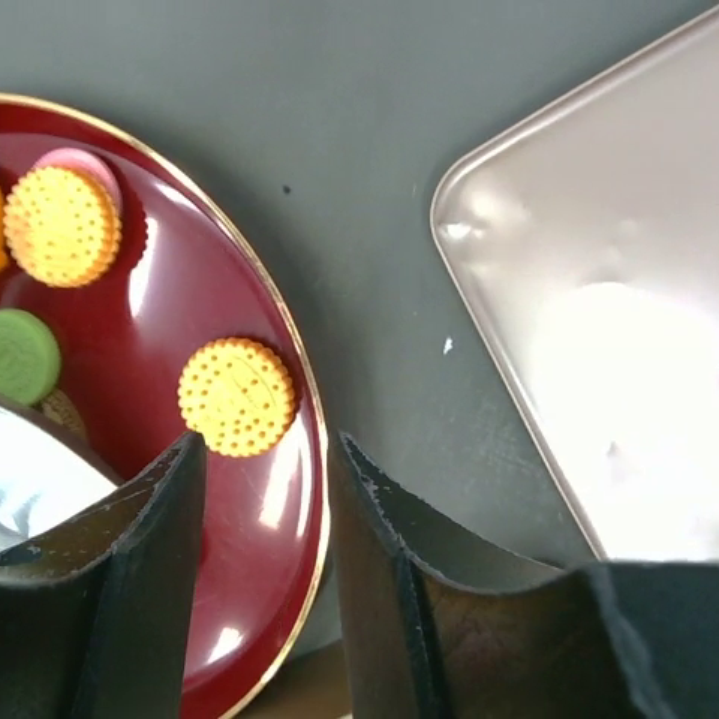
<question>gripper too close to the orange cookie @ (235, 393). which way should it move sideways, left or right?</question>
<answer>right</answer>
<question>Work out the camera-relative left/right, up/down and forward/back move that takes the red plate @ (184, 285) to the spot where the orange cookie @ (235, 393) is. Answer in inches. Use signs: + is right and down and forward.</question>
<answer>(0.9, 1.7, -0.4)</answer>
